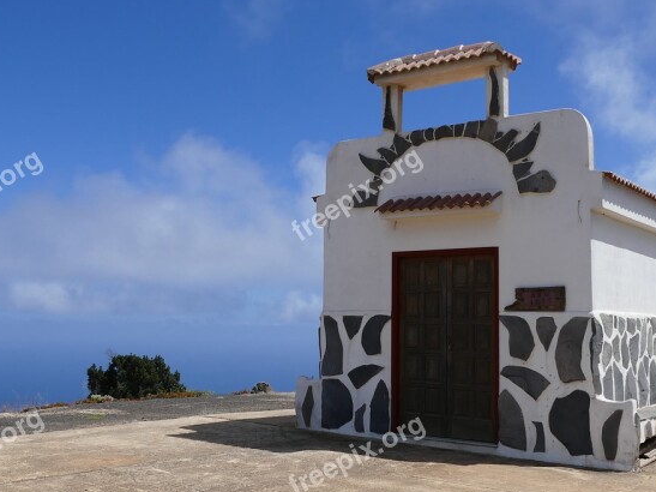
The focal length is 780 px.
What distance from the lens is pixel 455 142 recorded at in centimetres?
985

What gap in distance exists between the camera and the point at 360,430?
10.3 meters

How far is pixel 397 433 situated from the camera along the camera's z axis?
9984 millimetres

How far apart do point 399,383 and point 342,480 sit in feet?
8.78

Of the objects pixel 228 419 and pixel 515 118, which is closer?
pixel 515 118

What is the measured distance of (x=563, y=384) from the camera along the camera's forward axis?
8683 mm

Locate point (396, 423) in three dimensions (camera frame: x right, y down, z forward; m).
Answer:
(0.88, 2.28, 10.03)

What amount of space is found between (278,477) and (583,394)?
3.48m

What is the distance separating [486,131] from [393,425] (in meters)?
3.93

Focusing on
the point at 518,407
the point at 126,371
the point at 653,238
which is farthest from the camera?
the point at 126,371

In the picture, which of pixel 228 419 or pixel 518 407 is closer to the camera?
pixel 518 407

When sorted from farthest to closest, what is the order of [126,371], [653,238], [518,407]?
[126,371]
[653,238]
[518,407]

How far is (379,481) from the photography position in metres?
7.51

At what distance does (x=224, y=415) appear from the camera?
12645 millimetres

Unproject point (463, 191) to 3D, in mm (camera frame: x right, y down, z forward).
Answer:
(1695, -683, 9636)

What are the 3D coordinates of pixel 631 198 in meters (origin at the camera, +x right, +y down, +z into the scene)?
(3.81, -0.60, 9.54)

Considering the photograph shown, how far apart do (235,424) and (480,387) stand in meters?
3.95

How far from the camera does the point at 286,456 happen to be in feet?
28.9

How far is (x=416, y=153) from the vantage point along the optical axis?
10180mm

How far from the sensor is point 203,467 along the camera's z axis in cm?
811

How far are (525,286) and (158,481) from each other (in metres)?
4.57

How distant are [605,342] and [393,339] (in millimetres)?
2673
